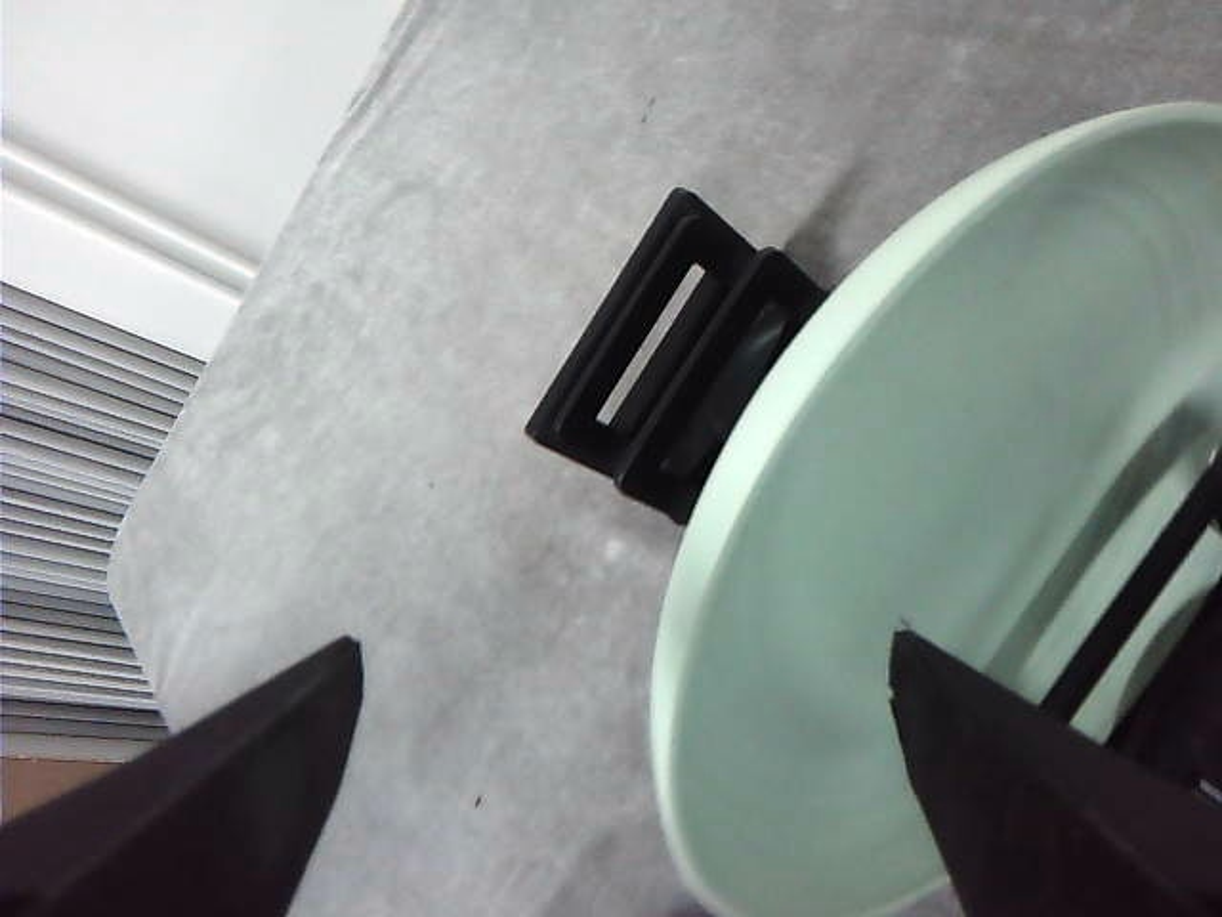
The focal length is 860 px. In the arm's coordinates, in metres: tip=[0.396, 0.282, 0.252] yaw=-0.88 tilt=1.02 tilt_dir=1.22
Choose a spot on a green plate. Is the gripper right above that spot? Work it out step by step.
Green plate: at (957, 463)
Going straight down, the gripper lands at: (1052, 786)
Offset right in the image ≈ 0.025 m, after correcting for the viewing angle (in raw pixels, the point is left of the landing spot)
Offset up in the image ≈ 0.056 m
Image right, in the arm's axes = (cos(yaw), sin(yaw)) = (cos(-0.88), sin(-0.88)) = (0.637, -0.771)
Image up, in the arm's axes = (-sin(yaw), cos(yaw)) = (0.771, 0.637)
Move = offset right × image right + offset up × image up = 0.025 × (0.637, -0.771) + 0.056 × (0.771, 0.637) = (0.059, 0.016) m
Goal = tip + move = (0.396, 0.282) + (0.059, 0.016) = (0.455, 0.298) m
Length of the move = √(0.059² + 0.016²) = 0.061 m
Lined up (within 0.02 m)? 0.061 ≥ 0.02, so no
